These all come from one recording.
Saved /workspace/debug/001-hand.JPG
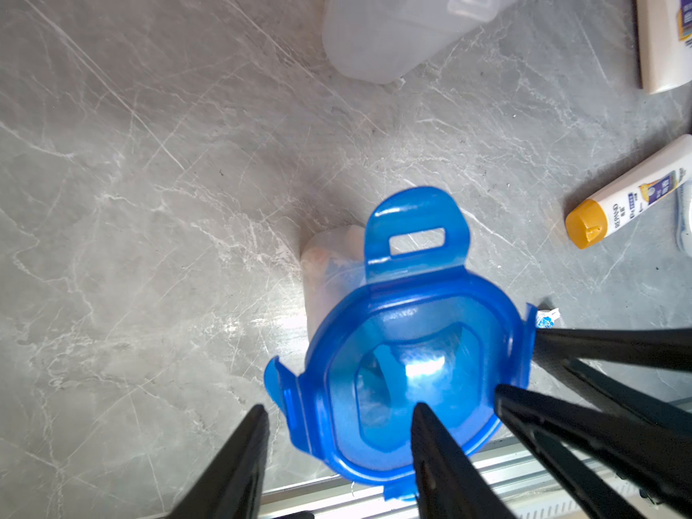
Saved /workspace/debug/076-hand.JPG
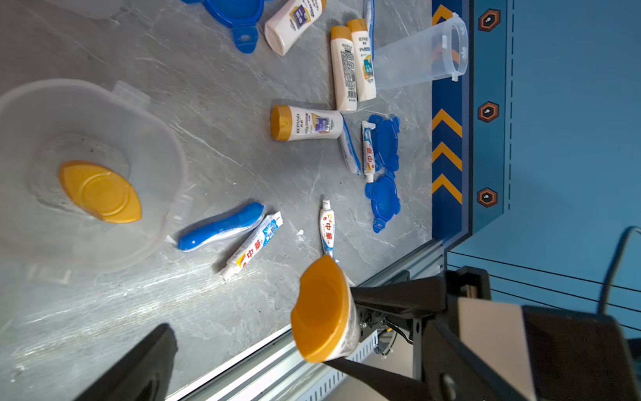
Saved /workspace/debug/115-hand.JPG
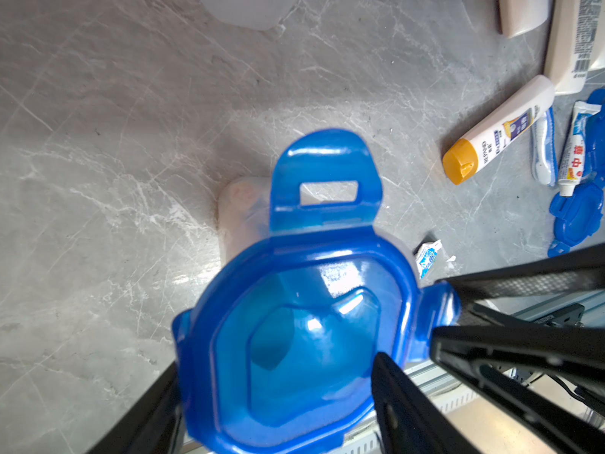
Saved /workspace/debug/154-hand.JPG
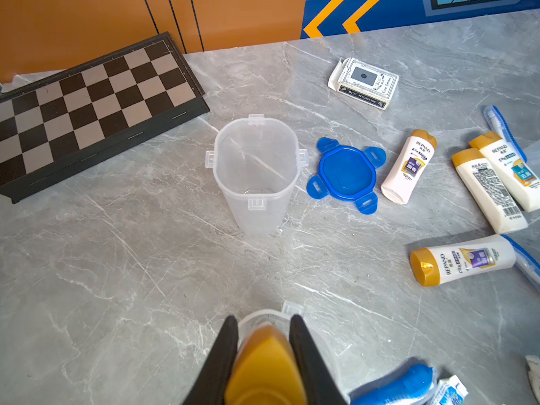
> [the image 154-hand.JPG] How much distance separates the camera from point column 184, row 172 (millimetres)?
343 millimetres.
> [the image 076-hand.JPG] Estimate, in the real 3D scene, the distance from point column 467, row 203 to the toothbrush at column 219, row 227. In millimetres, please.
I'd say 673 millimetres.
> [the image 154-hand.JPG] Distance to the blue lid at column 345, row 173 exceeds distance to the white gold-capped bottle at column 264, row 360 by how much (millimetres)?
Approximately 273 millimetres.
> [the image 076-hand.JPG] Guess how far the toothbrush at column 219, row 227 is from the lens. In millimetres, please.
Estimated at 285 millimetres.
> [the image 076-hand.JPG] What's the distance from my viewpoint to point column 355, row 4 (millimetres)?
It's 443 millimetres away.
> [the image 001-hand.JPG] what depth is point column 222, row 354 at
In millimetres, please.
243 millimetres, roughly.
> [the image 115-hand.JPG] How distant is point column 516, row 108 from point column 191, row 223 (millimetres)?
Around 318 millimetres.
